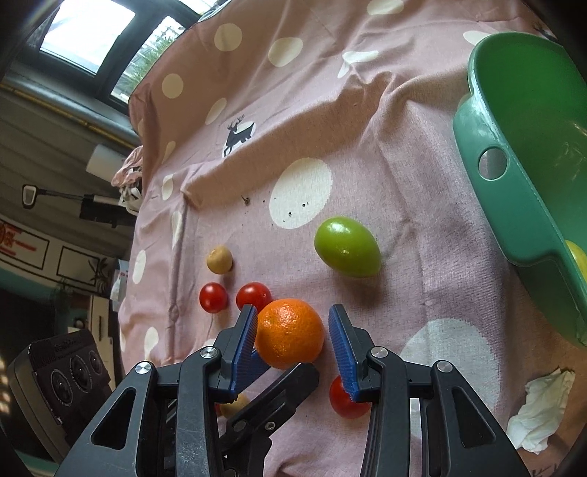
Width of the green fruit near column 347, row 247 greater than 2 inches? Reply YES or NO. NO
How long is the green fruit near column 347, row 247 at its longest point? (Unit: inches) Digits only. 1.8
